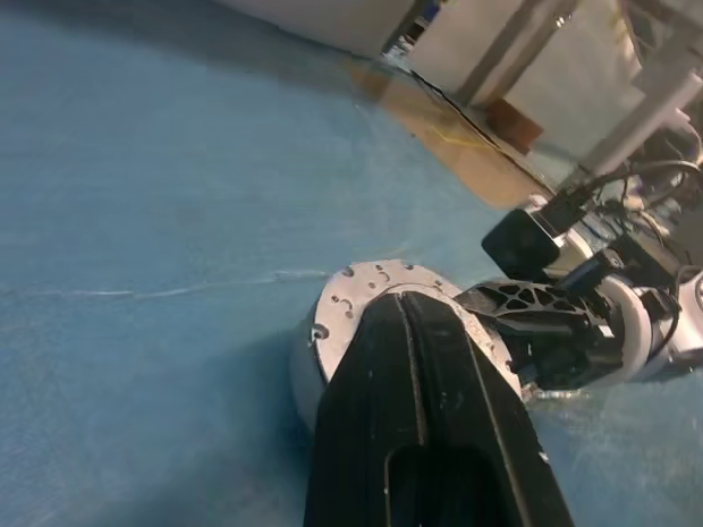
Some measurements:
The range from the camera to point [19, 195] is 193 mm.
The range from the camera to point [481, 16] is 920 mm.
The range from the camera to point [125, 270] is 192 mm.
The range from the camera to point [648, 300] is 225 mm.
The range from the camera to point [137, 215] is 222 mm.
